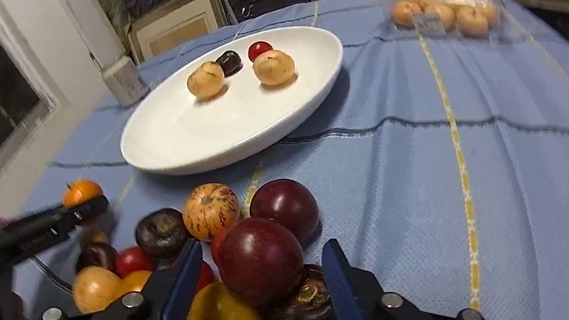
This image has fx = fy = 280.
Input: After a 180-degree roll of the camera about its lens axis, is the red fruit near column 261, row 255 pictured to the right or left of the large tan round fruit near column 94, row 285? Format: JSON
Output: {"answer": "left"}
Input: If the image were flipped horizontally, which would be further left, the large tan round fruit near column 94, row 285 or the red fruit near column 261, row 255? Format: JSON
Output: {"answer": "the red fruit"}
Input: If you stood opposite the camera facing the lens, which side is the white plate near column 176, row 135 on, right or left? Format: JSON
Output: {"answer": "right"}
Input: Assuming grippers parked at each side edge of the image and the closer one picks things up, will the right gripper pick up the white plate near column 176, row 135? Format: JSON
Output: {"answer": "no"}
